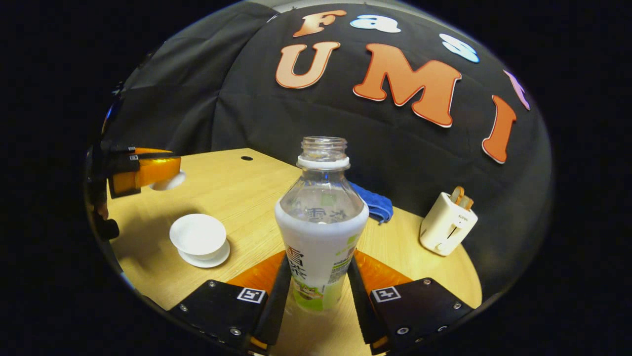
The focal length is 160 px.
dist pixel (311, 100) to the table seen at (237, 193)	45.0 cm.
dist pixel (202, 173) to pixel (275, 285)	48.3 cm.
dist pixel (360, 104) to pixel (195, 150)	80.9 cm.
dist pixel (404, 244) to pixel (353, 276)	33.3 cm.
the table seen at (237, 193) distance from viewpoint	37.0 cm.
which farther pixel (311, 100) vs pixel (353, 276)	Pixel (311, 100).
